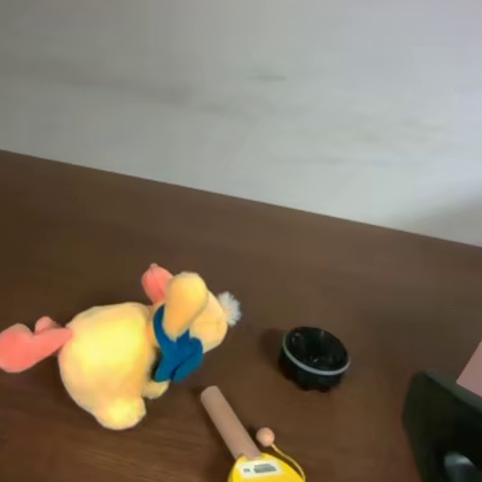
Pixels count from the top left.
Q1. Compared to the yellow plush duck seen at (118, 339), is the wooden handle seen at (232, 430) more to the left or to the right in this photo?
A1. right

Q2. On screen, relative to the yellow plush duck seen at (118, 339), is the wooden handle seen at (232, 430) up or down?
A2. down

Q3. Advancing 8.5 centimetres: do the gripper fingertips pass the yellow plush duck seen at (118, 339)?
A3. nope

